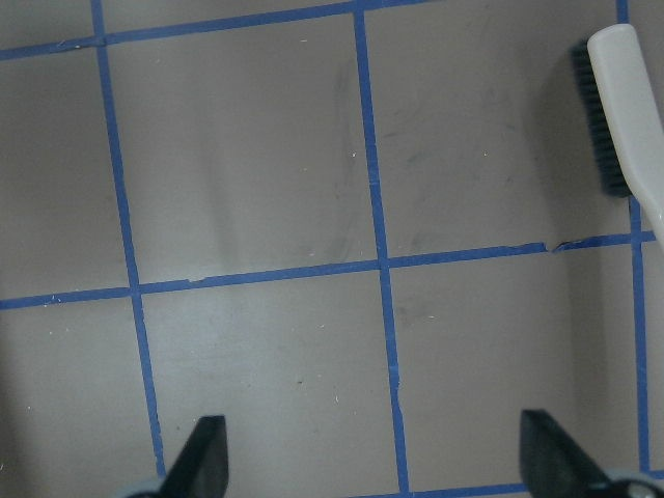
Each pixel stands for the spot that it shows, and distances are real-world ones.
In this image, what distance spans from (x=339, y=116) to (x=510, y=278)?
22.3 cm

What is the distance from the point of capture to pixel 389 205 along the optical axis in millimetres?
456

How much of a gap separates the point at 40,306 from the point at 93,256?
76mm

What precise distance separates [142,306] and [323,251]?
0.613 ft

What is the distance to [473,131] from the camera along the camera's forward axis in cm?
44.5

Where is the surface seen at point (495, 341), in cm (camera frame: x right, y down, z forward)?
(15.7, 8.8, 46.5)

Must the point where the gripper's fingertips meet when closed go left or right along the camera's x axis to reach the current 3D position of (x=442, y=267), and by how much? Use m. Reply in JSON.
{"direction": "right", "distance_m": 0.092}

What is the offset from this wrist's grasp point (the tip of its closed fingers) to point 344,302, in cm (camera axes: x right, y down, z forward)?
(-0.1, -0.8, 30.6)

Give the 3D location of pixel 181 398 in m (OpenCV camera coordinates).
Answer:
(-0.153, 0.149, 0.484)

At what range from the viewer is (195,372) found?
0.48 m

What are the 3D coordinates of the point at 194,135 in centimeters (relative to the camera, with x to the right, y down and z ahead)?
(-13.1, -10.9, 45.5)

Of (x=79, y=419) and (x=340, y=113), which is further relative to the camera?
(x=79, y=419)

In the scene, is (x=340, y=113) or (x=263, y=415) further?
(x=263, y=415)

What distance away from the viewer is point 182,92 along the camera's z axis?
1.481ft

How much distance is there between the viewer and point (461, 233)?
45.6cm

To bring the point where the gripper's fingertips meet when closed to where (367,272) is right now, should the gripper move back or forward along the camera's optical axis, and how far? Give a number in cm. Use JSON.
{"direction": "forward", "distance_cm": 30.2}

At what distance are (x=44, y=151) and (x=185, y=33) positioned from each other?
0.582ft

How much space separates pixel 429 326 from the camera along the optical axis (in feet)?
1.53

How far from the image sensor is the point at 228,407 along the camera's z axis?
48.3cm

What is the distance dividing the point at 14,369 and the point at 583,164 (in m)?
0.59

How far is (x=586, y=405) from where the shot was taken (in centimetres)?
46.8

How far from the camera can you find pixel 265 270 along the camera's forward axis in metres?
0.47

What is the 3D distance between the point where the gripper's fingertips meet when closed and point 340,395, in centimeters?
32.8

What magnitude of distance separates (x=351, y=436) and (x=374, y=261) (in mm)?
177
